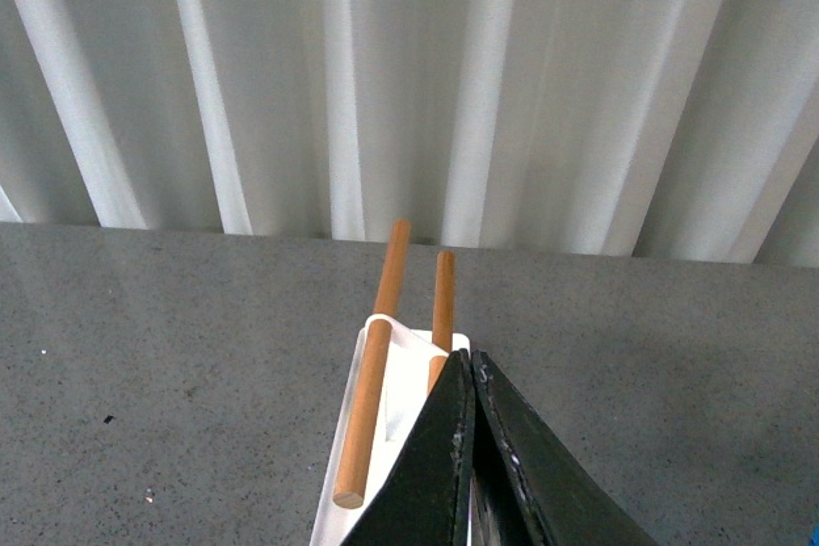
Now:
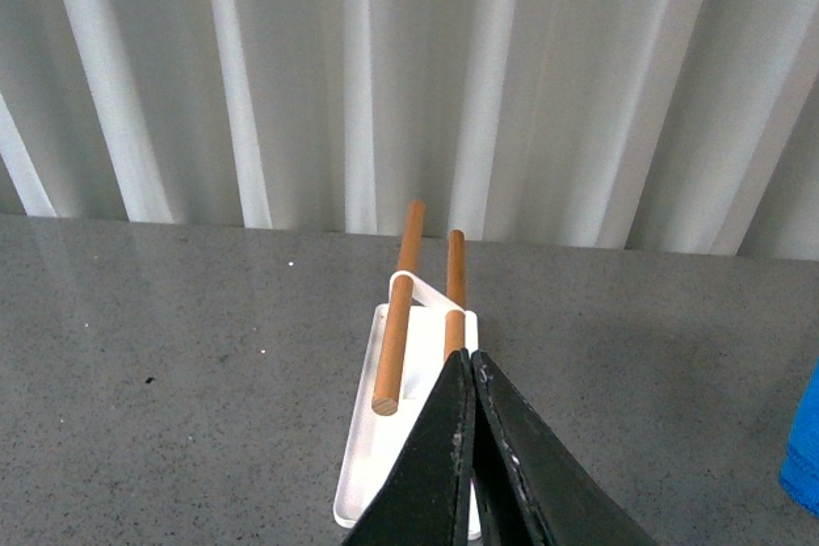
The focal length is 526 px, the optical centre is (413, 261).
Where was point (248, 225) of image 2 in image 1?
[227, 230]
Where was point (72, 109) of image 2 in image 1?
[32, 107]
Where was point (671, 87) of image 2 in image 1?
[688, 84]
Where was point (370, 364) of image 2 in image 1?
[350, 397]
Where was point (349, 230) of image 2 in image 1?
[335, 236]
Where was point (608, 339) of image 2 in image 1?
[613, 365]
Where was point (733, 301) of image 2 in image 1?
[749, 318]
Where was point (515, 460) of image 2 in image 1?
on the gripper
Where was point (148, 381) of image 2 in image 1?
[107, 420]
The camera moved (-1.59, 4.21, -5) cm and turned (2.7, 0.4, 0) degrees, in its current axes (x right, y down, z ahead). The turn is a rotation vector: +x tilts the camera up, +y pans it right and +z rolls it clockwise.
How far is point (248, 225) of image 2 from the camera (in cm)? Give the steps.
Match in image 1: (227, 230)
Lens distortion: small
Corrected for the turn = (227, 230) rotated by (-2.7, -0.4, 0) degrees = (223, 255)
Disparity in y = 255 − 225 = 30 px
Pixels from centre = 255 − 261 = -6 px
Depth = (focal length × move down − pixels from centre × move ahead) / disparity = (526 × 4.21 − (-6) × (-5)) / 30 = (2214.46 − 30) / 30 = 2184.46 / 30 = 72.8 cm
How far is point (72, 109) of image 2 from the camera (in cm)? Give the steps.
Match in image 1: (32, 107)
Lens distortion: small
Corrected for the turn = (32, 107) rotated by (-2.7, -0.4, 0) degrees = (31, 133)
Disparity in x = 31 − 72 = -41 px
Pixels from centre = 31 − 413 = -382 px
Depth = (focal length × move right − pixels from centre × move ahead) / disparity = (526 × (-1.59) − (-382) × (-5)) / (-41) = (-836.34 − 1910) / (-41) = -2746.34 / (-41) = 67.0 cm
